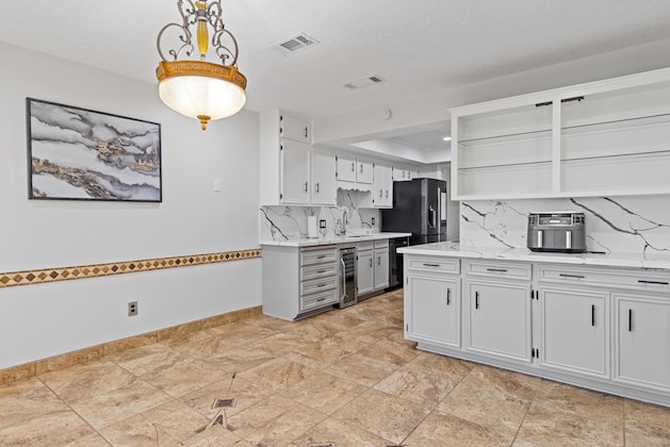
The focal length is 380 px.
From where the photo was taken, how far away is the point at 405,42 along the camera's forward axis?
2721mm

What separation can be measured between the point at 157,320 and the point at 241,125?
226 centimetres

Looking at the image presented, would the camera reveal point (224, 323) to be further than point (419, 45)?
Yes

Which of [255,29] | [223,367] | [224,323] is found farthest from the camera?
[224,323]

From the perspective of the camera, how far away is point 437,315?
3201 millimetres

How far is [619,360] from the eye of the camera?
2.45 meters

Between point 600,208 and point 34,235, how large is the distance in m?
4.33

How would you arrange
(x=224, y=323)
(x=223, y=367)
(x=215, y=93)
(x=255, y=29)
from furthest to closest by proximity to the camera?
(x=224, y=323) → (x=223, y=367) → (x=255, y=29) → (x=215, y=93)

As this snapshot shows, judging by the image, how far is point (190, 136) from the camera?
151 inches

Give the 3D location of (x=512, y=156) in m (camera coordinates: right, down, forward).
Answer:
(1.58, -0.59, 3.42)

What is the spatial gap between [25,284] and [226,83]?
224 centimetres

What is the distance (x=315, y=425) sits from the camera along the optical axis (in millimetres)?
2158

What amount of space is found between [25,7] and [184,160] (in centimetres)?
171

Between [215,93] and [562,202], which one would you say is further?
[562,202]

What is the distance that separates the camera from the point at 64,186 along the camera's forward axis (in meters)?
2.95

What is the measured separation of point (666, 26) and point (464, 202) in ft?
6.06

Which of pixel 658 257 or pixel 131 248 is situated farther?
pixel 131 248

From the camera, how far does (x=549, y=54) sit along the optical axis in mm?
2922

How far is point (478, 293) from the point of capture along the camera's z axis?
2994 millimetres

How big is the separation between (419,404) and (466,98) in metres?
2.69

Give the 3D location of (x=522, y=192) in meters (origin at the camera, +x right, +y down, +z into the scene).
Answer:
(1.63, -0.27, 3.34)

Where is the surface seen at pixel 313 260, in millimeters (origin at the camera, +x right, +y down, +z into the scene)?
(-249, 426, 4420)

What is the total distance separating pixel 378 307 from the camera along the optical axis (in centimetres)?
492
